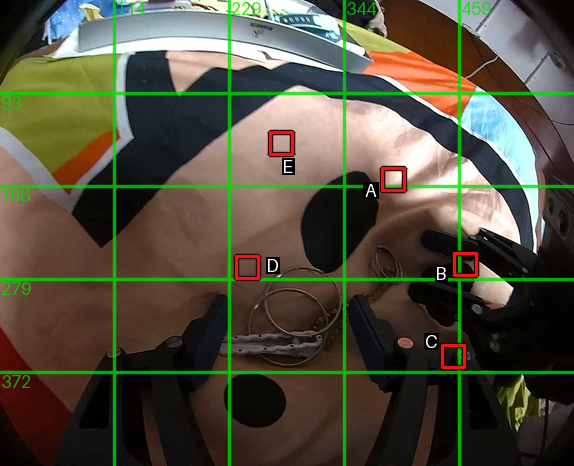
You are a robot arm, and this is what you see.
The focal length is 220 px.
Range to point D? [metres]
0.126 m
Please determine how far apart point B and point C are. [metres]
0.146 m
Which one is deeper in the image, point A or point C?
point A
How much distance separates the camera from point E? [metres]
0.146 m
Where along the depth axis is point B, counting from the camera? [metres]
0.159 m
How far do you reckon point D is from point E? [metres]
0.089 m
